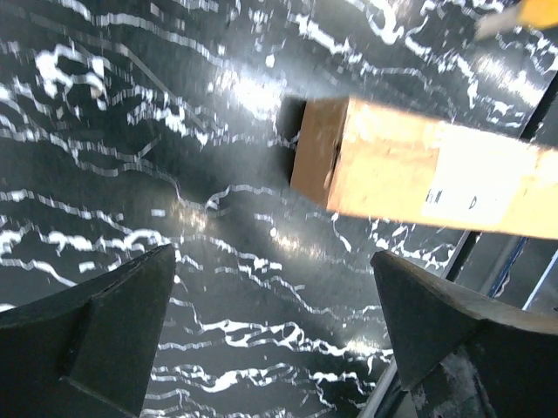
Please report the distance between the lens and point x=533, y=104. 32.9 cm
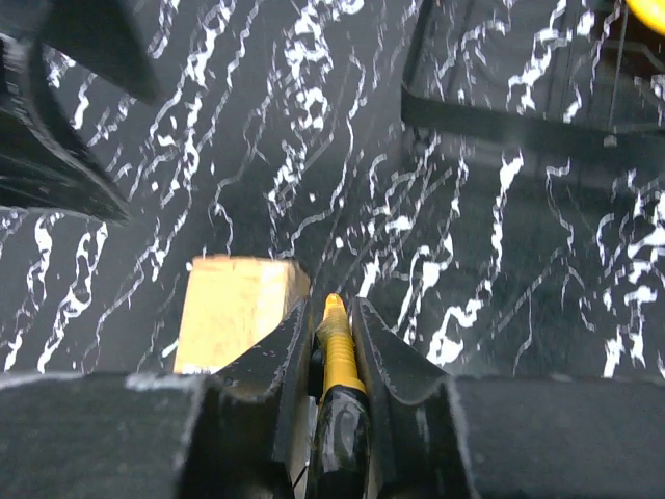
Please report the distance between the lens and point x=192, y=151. 39.2 cm
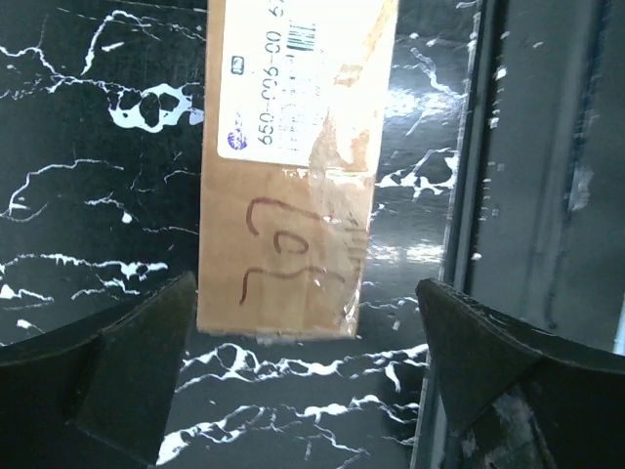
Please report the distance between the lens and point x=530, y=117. 23.4 cm
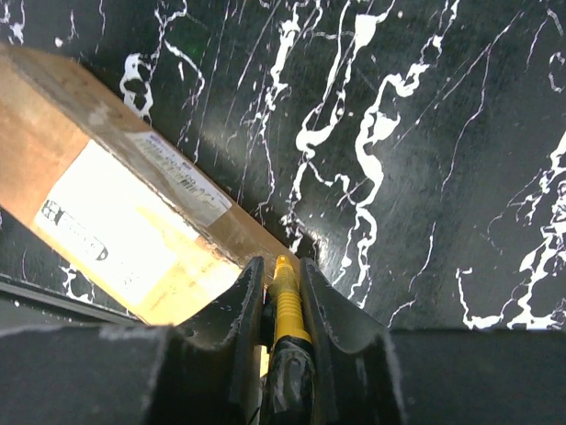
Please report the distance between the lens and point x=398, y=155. 24.3 cm
